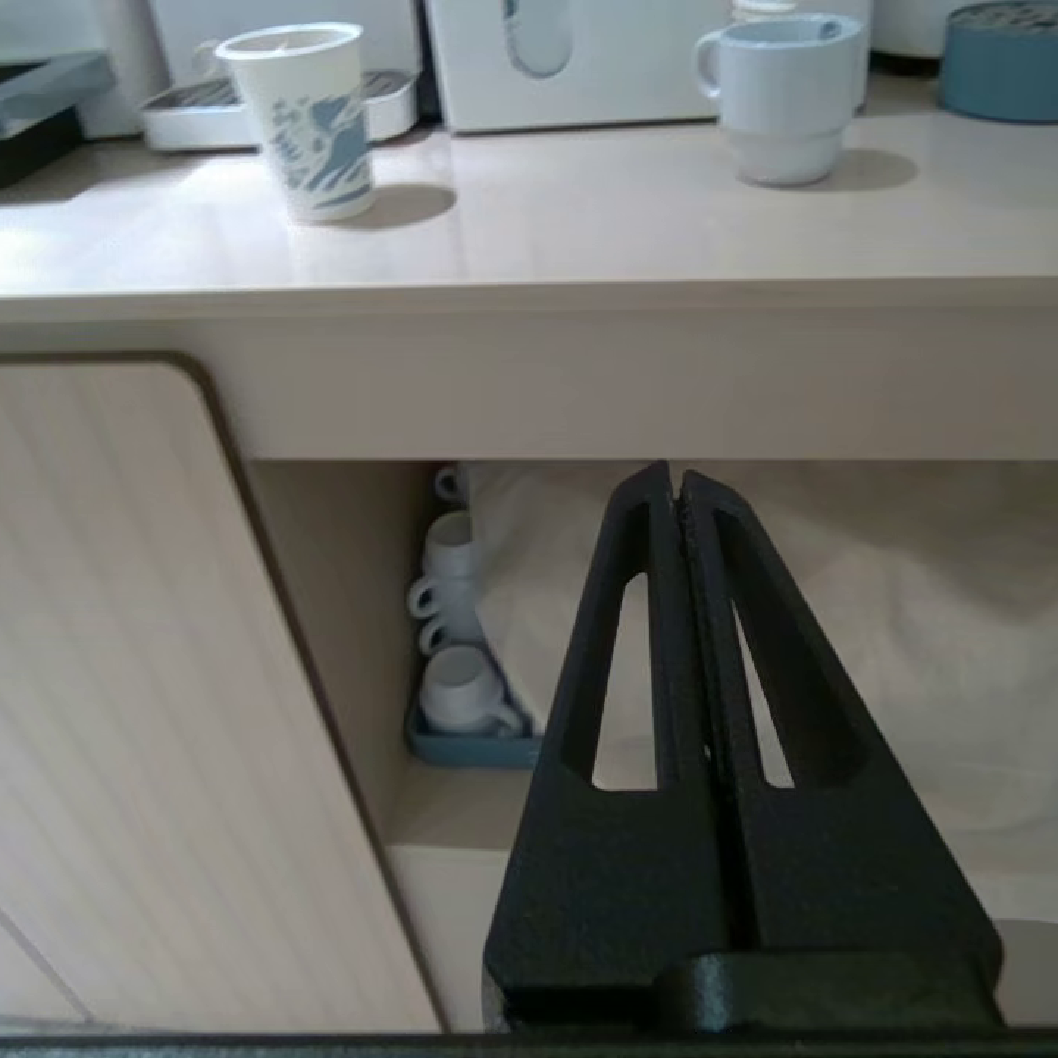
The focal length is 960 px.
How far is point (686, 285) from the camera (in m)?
0.452
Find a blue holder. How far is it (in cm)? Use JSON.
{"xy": [1039, 56], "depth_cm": 58.1}
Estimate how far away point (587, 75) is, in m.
0.626
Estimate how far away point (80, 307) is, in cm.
49.2
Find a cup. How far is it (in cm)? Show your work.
Position in the image: (785, 63)
Edge pixels: (721, 111), (862, 90)
Span in the image = sqrt((862 - 721)^2 + (111 - 90)^2) = 143 px
Physical span: about 7.6 cm
Depth = focal length * physical span / span in the image = 960 * 7.6 / 143 = 51.0 cm
